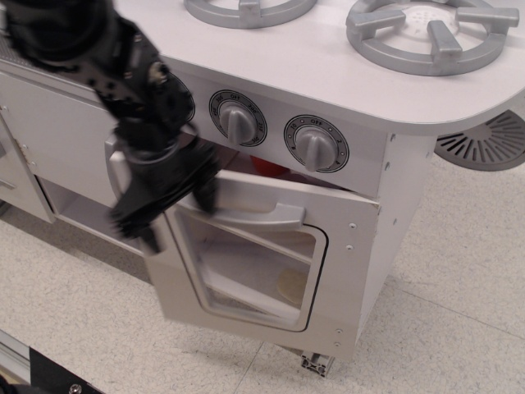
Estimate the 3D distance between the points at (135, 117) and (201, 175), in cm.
10.1
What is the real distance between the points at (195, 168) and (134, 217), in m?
0.06
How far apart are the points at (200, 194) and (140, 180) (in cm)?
6.4
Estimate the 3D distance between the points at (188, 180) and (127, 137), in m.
0.09
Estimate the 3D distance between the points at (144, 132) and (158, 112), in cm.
2.4
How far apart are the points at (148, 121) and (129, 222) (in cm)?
9.8
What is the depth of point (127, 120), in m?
0.34
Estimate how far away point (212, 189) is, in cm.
43.7
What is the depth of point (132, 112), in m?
0.34
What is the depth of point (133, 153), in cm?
36.3
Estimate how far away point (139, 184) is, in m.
0.40
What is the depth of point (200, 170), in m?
0.42
